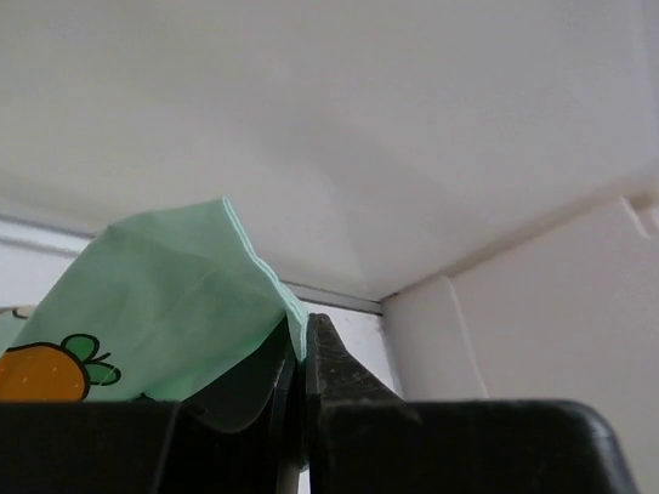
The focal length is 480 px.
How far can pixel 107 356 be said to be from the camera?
0.18m

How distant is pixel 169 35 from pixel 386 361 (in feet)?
2.38

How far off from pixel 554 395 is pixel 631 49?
1.770 feet

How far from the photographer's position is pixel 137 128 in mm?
419

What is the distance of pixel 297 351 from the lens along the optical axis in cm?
10.7

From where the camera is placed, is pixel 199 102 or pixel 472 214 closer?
pixel 199 102

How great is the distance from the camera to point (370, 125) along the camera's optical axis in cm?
49.4

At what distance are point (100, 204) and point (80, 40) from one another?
208 millimetres

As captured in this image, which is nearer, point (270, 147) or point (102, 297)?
point (102, 297)

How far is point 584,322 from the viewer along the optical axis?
777 millimetres

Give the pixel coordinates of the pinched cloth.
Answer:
(162,323)

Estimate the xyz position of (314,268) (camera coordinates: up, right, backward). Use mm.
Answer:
(-37, -24, -782)

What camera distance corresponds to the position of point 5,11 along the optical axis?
30.4cm

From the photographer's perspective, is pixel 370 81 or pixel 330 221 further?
pixel 330 221

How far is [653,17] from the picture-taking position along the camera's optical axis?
45.8 centimetres

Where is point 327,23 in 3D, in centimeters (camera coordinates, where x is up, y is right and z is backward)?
(17.1, -0.2, -37.1)

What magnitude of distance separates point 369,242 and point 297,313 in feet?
2.00

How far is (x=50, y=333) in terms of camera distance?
176mm
